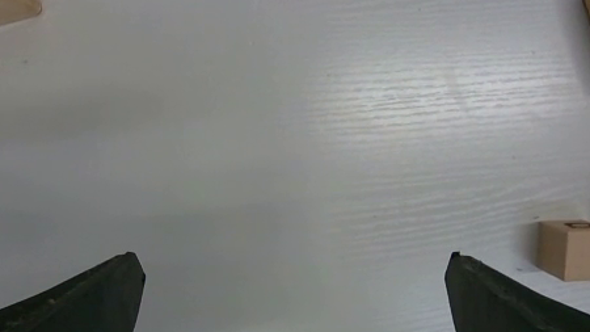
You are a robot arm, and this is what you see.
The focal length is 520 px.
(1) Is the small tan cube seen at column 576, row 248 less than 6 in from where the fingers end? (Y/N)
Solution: N
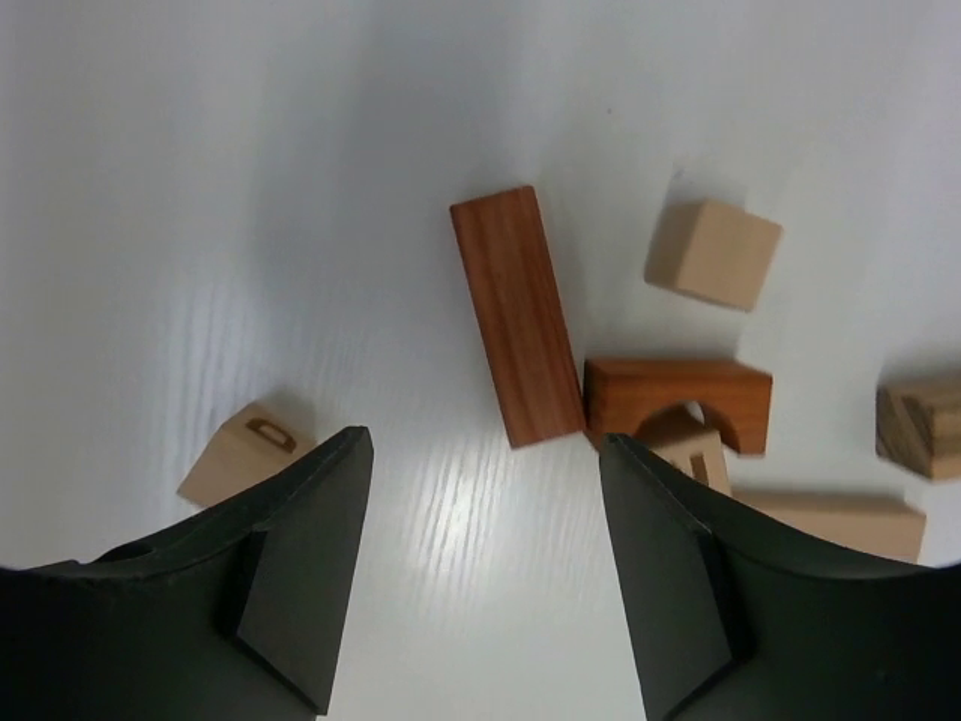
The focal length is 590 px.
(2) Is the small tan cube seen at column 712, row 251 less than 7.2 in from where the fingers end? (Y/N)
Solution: Y
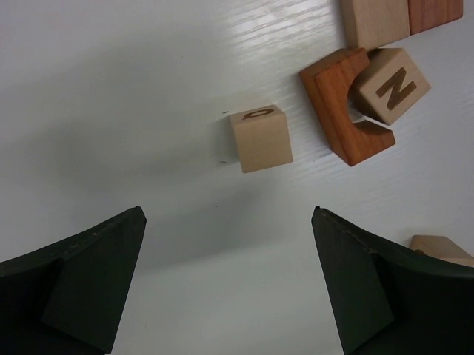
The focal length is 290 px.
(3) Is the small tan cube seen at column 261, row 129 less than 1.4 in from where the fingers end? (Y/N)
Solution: N
